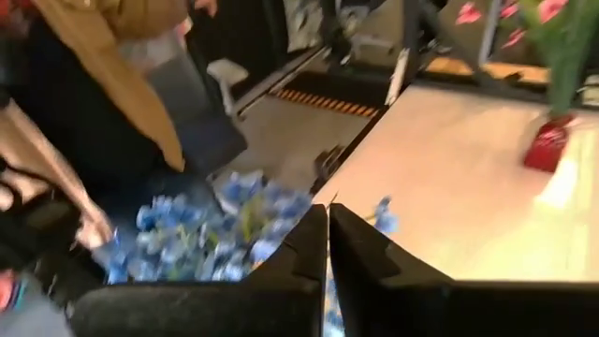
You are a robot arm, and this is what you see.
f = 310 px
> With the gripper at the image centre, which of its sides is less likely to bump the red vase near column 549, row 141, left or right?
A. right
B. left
B. left
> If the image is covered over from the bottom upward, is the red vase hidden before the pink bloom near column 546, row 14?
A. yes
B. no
A. yes
